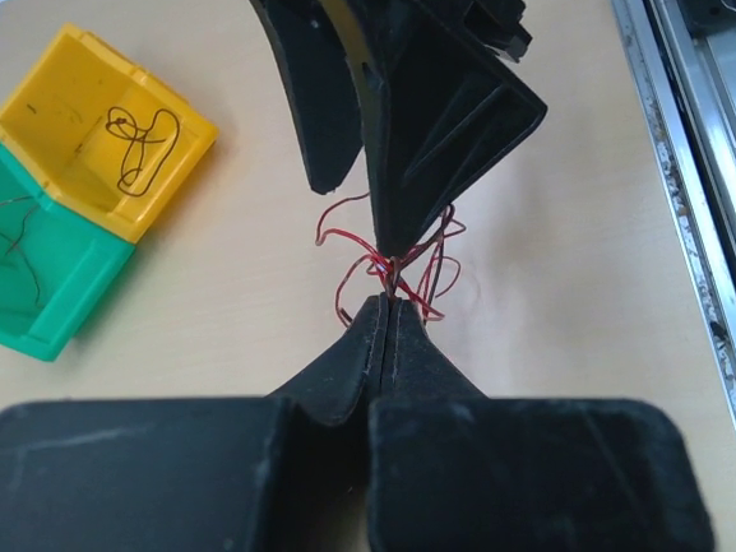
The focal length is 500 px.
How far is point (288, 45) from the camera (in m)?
0.192
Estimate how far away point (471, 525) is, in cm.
2.9
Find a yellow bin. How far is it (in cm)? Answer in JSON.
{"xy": [100, 131], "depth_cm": 49.4}
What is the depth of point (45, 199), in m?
0.383
